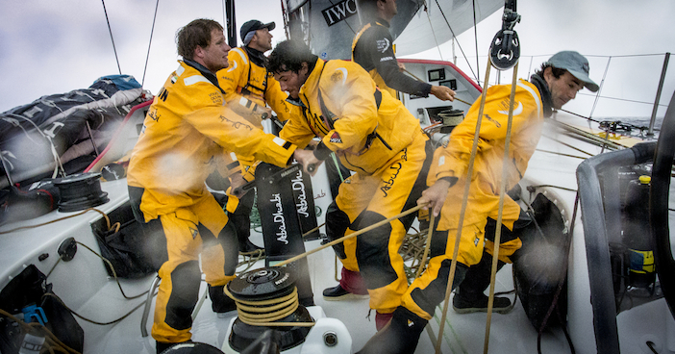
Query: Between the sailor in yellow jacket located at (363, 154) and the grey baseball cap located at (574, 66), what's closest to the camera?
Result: The grey baseball cap.
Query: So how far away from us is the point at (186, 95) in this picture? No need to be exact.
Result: 6 ft.
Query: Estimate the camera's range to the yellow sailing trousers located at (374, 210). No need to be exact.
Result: 6 ft.
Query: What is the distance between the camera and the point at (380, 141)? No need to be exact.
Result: 6 ft.
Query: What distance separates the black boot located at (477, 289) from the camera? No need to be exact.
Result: 7 ft.
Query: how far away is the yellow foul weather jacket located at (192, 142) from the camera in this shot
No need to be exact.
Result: 7 ft.
